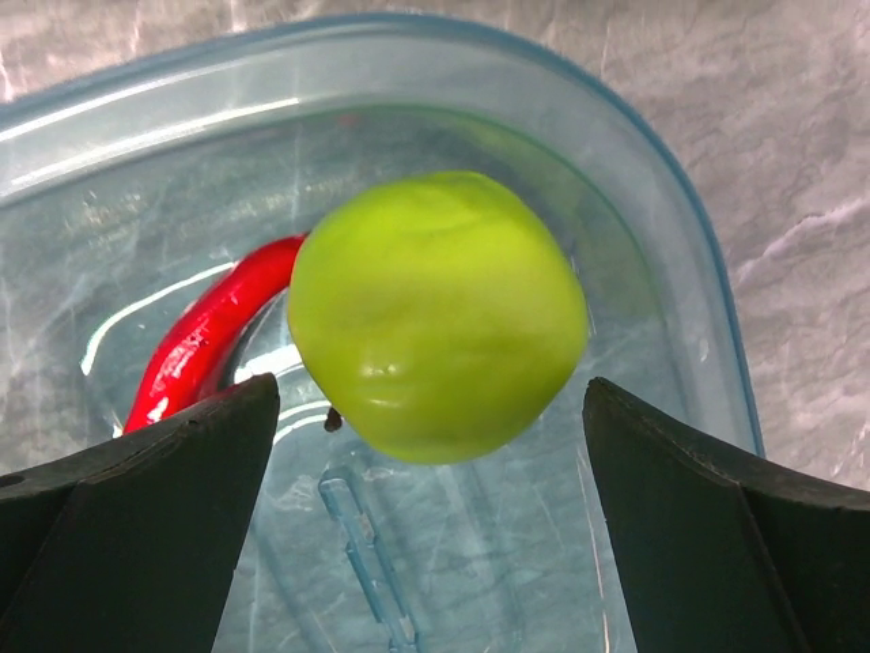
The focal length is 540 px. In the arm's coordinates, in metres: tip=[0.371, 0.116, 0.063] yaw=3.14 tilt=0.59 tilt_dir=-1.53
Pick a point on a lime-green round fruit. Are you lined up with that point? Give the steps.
Lime-green round fruit: pixel (439, 327)
Where the gripper would land: (426, 390)
Gap right in the picture: about 0.005 m
Gap up in the picture: about 0.023 m
Picture right, in the arm's axes = (cos(yaw), sin(yaw)) = (cos(3.14), sin(3.14)) = (-1.000, 0.002)
Picture up, in the arm's axes = (-sin(yaw), cos(yaw)) = (-0.002, -1.000)
Move = gap right * picture right + gap up * picture up = 0.005 * (-1.000, 0.002) + 0.023 * (-0.002, -1.000) = (-0.005, -0.023) m
New position = tip + move = (0.371, 0.116) + (-0.005, -0.023) = (0.366, 0.093) m
Length of the move = sqrt((-0.005)^2 + (-0.023)^2) = 0.024 m
Lined up (within 0.02 m)? 0.024 >= 0.02, so no
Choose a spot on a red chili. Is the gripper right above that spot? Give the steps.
Red chili: pixel (185, 366)
Where the gripper would land: (426, 390)
Gap right in the picture: about -0.081 m
Gap up in the picture: about -0.003 m
Picture right, in the arm's axes = (cos(yaw), sin(yaw)) = (cos(3.14), sin(3.14)) = (-1.000, 0.002)
Picture up, in the arm's axes = (-sin(yaw), cos(yaw)) = (-0.002, -1.000)
Move = gap right * picture right + gap up * picture up = -0.081 * (-1.000, 0.002) + (-0.003) * (-0.002, -1.000) = (0.081, 0.003) m
New position = tip + move = (0.371, 0.116) + (0.081, 0.003) = (0.452, 0.119) m
Length of the move = sqrt(0.081^2 + 0.003^2) = 0.081 m
Lined up (within 0.02 m)? 0.081 >= 0.02, so no
